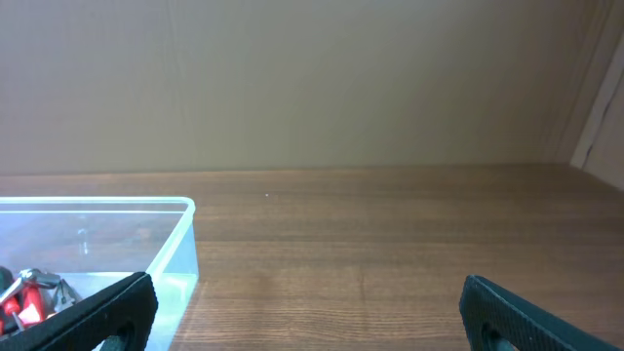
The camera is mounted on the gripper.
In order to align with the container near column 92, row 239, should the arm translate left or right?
Left.

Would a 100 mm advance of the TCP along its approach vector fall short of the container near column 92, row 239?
Yep.

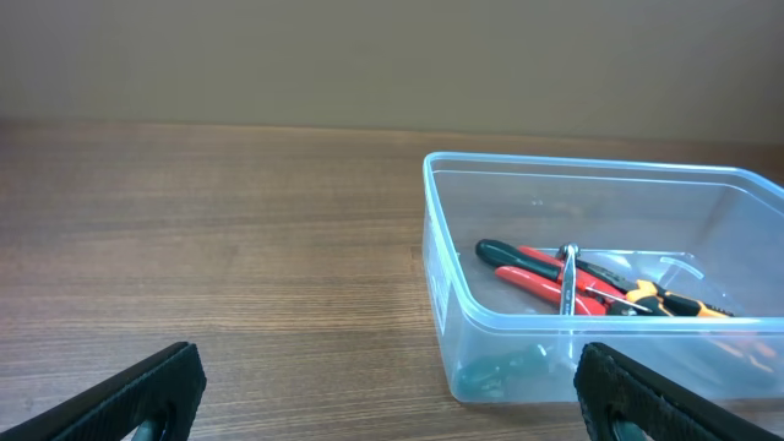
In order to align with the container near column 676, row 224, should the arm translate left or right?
Right.

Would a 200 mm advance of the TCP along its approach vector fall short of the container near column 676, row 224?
Yep.

